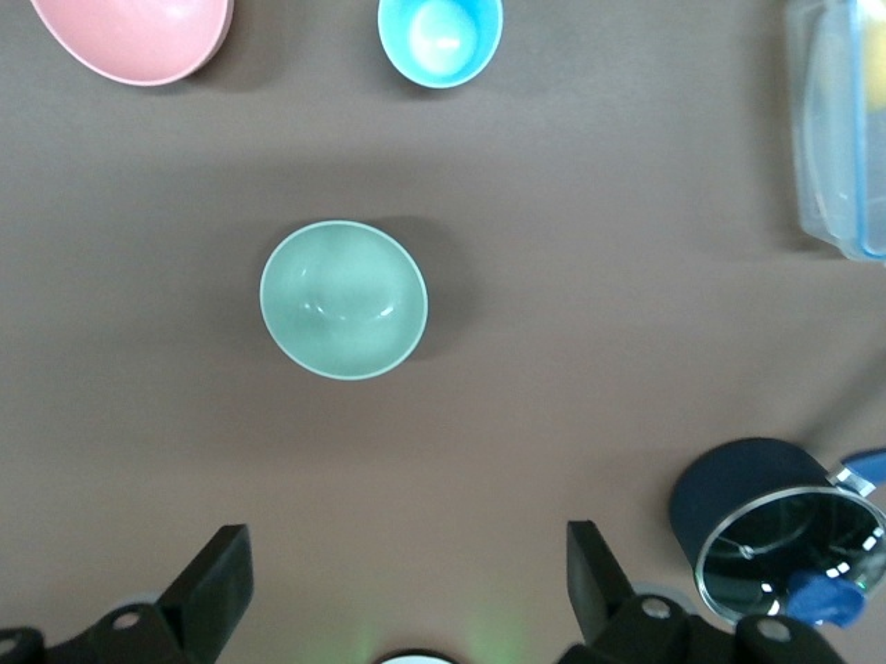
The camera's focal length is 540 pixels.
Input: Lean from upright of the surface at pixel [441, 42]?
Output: 89°
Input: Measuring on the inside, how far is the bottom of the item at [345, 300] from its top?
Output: 3.9 cm
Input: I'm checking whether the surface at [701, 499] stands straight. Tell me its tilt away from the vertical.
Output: 1°
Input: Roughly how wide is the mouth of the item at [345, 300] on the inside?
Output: 12.5 cm
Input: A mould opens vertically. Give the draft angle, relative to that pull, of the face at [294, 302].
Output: 41°
